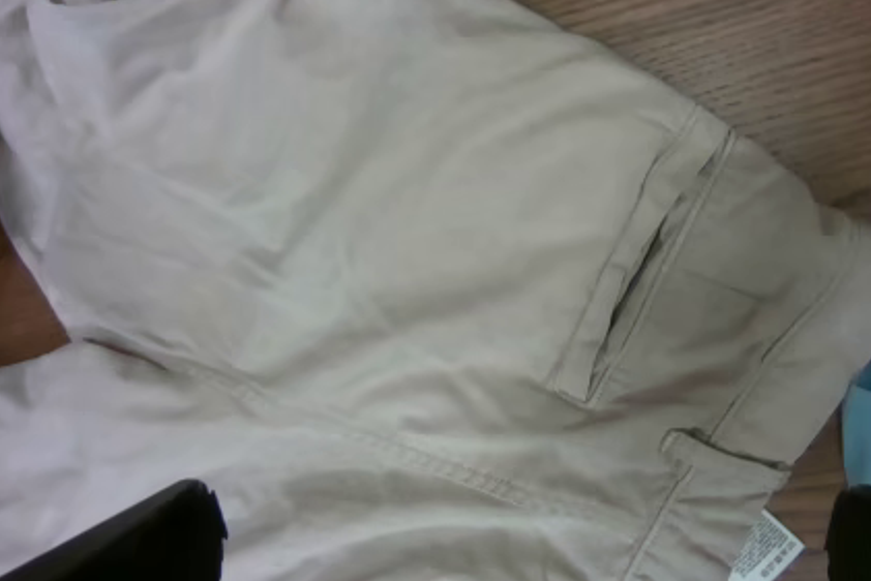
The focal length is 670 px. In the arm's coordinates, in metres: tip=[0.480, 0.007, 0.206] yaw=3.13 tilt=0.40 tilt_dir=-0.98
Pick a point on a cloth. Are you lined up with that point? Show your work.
Cloth: pixel (495, 319)
Where the gripper would land: (635, 310)
Gap right in the picture ≈ -0.064 m
Gap up in the picture ≈ -0.008 m
Picture right, in the arm's axes = (cos(yaw), sin(yaw)) = (cos(3.13), sin(3.13)) = (-1.000, 0.012)
Picture up, in the arm's axes = (-sin(yaw), cos(yaw)) = (-0.012, -1.000)
Move = gap right × picture right + gap up × picture up = -0.064 × (-1.000, 0.012) + (-0.008) × (-0.012, -1.000) = (0.064, 0.007) m
Target = tip + move = (0.480, 0.007) + (0.064, 0.007) = (0.544, 0.014) m
Length of the move = √(0.064² + 0.007²) = 0.064 m
Lined up (within 0.02 m)? 0.064 ≥ 0.02, so no
